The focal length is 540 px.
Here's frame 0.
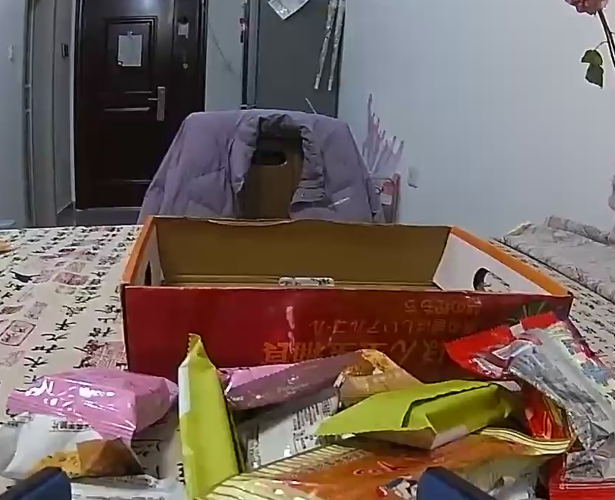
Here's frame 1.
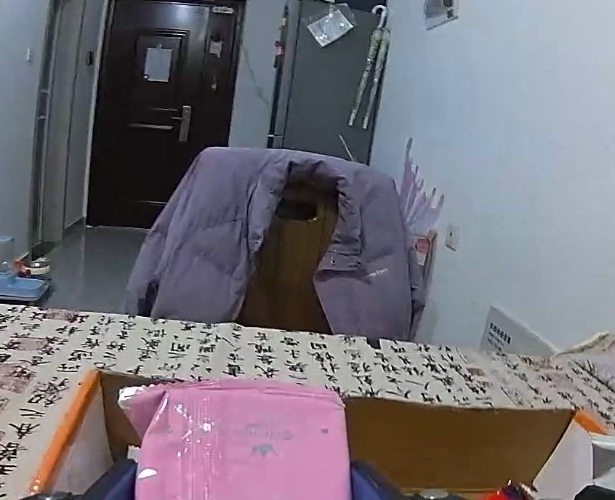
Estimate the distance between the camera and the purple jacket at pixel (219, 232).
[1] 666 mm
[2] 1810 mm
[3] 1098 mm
3
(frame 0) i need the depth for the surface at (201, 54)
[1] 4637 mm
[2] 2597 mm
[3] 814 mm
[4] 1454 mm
1
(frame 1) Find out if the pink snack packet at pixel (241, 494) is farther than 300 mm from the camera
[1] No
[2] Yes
1
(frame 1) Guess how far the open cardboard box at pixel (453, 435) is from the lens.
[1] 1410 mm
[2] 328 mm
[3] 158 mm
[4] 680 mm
2
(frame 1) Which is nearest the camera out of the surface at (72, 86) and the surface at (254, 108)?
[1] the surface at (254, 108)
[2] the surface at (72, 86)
2
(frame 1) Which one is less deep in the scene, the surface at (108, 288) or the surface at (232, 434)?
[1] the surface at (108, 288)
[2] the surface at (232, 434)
2
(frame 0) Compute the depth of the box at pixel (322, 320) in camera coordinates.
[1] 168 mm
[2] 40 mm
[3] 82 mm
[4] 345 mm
4
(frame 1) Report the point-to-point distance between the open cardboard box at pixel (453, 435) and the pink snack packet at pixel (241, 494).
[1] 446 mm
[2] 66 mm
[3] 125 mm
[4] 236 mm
4
